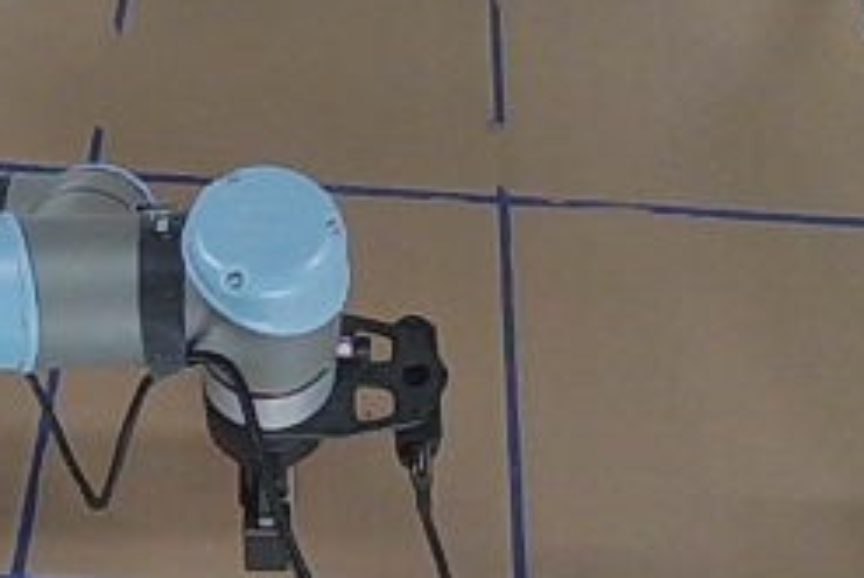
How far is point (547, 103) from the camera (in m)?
1.31
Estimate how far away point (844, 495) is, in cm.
106.4
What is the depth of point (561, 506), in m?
1.06
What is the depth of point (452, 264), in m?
1.20
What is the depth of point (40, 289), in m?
0.60
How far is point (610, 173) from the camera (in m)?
1.26
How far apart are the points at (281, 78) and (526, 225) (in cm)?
29.3
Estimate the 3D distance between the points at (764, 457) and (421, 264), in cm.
33.6
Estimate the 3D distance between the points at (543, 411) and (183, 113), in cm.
46.1
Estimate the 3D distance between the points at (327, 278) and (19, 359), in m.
0.15
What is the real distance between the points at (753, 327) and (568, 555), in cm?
29.1
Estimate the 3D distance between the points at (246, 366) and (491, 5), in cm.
86.1
